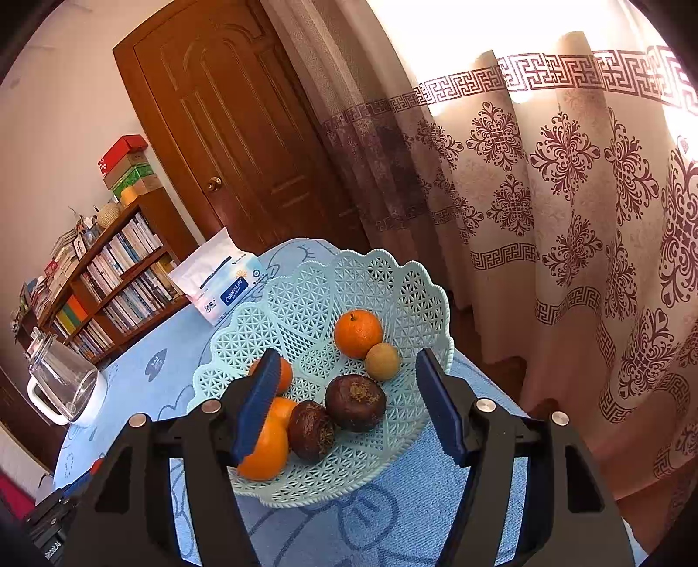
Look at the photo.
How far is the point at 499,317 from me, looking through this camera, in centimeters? Roughly 67.2 centimeters from the viewpoint.
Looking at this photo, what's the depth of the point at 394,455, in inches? It's 4.1 inches away.
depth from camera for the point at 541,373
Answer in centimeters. It's about 47.8 centimeters away.
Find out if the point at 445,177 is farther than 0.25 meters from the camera Yes
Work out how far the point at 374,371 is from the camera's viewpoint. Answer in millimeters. Depth: 186 millimeters.
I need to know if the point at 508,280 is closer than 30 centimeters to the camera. No
